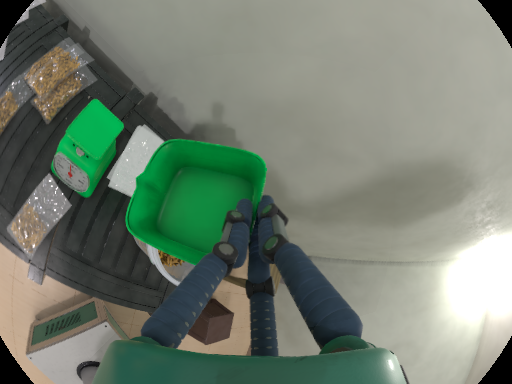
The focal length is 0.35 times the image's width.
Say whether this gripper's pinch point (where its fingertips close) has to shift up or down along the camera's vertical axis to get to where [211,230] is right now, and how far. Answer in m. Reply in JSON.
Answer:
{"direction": "down", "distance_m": 0.024}

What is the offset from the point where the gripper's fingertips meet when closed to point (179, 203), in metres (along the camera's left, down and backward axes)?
(0.097, -0.006, -0.044)

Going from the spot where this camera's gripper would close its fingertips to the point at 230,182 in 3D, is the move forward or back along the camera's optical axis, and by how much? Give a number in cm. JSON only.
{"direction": "forward", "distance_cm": 5.3}

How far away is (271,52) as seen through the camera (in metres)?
0.291

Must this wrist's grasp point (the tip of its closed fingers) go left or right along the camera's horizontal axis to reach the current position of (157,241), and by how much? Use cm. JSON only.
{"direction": "left", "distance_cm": 10.1}

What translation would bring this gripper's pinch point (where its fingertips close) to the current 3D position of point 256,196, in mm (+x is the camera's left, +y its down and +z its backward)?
(0, -17, -1)

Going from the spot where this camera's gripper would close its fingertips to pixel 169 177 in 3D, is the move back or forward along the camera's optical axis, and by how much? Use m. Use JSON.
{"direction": "forward", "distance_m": 0.049}

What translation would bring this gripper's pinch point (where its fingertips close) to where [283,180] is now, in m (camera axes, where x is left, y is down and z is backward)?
(-0.112, -0.068, -0.552)

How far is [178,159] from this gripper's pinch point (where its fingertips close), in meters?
0.129

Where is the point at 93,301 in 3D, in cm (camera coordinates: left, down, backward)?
(80.9, 54.5, -48.7)

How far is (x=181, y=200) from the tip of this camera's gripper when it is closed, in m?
0.106

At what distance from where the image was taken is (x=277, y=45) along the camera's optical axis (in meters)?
0.273

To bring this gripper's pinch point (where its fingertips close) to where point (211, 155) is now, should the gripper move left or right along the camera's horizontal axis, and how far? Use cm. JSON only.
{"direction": "left", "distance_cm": 5.2}

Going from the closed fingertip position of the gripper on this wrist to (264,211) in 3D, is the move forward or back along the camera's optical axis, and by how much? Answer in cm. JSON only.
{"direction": "back", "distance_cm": 3.4}

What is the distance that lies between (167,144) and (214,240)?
129 mm

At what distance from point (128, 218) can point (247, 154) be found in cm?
14.9

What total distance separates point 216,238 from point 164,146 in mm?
128

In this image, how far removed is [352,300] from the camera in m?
1.367

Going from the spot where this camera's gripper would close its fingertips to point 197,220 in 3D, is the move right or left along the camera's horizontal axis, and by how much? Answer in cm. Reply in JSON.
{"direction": "left", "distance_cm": 7.0}

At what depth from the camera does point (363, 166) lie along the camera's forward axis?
0.493m
